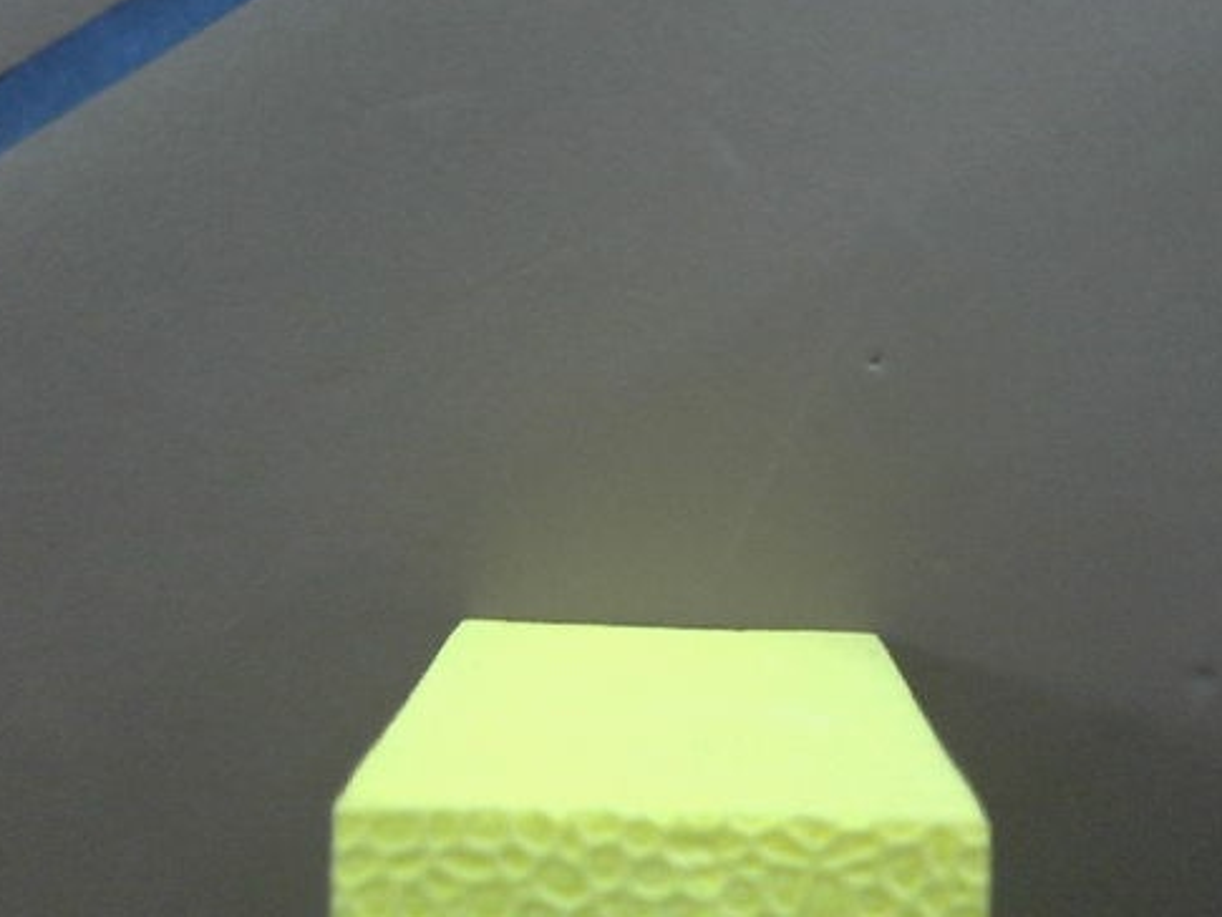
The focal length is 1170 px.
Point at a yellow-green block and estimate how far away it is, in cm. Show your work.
Location: (575, 772)
Endpoints: (359, 768), (953, 768)
Size in the image = 953 - 359 = 594 px
Actual size ~ 5.8 cm
Distance = focal length * actual size / size in the image = 1170 * 5.8 / 594 = 11.4 cm
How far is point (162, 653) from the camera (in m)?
0.169
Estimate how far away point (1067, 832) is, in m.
0.167
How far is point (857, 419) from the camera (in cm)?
16.7
